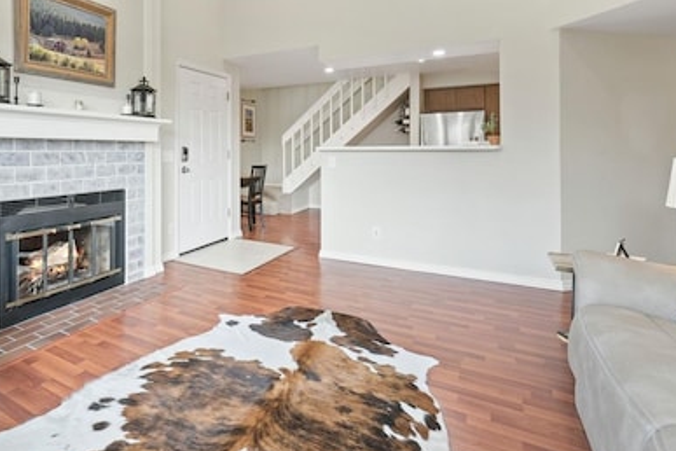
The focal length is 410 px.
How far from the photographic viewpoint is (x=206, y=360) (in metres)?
2.36

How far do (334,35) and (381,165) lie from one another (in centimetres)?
151

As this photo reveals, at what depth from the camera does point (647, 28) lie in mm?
3810

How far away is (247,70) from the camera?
18.4 ft

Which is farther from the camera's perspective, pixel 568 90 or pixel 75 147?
pixel 568 90

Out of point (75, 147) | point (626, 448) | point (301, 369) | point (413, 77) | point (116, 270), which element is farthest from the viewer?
point (413, 77)

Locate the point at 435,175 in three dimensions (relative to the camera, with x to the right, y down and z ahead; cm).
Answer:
(89, -53, 435)

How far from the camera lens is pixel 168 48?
4.02 meters

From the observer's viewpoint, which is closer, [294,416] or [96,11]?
[294,416]

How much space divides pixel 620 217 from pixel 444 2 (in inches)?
97.1

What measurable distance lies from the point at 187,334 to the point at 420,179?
9.07 ft

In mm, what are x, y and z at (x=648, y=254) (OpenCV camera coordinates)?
(2680, 194, 4470)

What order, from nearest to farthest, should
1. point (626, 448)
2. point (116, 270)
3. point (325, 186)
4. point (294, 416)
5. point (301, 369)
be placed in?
point (626, 448) → point (294, 416) → point (301, 369) → point (116, 270) → point (325, 186)

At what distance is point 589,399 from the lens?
6.22 ft

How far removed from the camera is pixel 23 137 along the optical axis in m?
2.43

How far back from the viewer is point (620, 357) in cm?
173

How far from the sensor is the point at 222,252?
4779mm

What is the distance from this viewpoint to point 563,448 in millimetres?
2042

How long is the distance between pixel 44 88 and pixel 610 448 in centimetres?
376

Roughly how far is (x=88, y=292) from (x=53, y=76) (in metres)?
1.81

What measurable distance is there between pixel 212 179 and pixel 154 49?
5.80 feet

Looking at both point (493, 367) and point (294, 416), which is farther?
point (493, 367)

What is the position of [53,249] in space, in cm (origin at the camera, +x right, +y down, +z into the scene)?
(-227, 20, 291)
